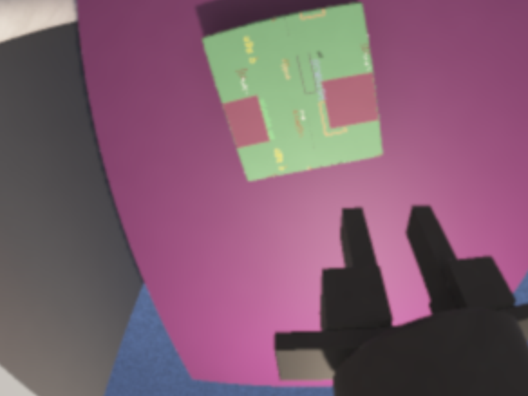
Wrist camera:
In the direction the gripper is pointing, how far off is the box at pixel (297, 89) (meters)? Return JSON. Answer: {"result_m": 0.200}
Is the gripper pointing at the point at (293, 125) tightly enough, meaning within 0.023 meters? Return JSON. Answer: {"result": false}
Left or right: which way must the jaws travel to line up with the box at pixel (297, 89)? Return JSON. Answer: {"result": "left"}
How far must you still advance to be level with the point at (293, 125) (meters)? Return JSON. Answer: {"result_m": 0.200}
